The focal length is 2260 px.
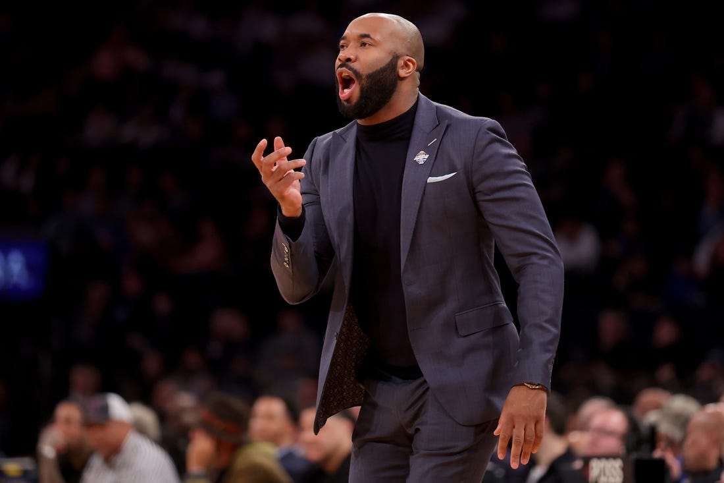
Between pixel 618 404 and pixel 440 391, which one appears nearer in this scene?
pixel 440 391

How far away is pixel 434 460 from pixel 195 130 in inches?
763

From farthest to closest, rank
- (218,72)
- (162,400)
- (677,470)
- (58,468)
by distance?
(218,72) > (162,400) > (58,468) > (677,470)

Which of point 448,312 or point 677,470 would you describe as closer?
point 448,312

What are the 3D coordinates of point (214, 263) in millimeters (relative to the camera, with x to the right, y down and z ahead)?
(-1543, 234, 23578)

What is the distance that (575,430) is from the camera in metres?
16.1

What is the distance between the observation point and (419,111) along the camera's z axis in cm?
675

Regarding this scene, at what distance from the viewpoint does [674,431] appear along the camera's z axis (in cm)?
1355

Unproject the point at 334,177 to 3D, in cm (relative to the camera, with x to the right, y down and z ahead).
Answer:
(-8, -19, 682)

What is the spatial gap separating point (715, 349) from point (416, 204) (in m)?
12.1

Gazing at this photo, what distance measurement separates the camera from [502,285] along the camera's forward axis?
18.8 meters

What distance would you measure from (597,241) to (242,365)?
3613mm

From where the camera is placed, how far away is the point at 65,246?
23.1 metres

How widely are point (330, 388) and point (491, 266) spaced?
61 centimetres

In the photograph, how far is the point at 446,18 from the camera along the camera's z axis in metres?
25.9

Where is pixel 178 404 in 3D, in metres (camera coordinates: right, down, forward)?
(-1.55, 1.38, 19.08)

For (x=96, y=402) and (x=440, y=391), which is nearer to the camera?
(x=440, y=391)

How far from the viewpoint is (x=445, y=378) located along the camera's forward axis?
6.22 meters

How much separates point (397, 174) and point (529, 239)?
60 centimetres

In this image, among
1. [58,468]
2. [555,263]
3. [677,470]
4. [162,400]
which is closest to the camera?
[555,263]

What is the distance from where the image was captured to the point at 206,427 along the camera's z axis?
1316 centimetres

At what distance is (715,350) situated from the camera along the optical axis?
18031 millimetres

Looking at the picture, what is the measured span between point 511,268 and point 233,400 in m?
7.10
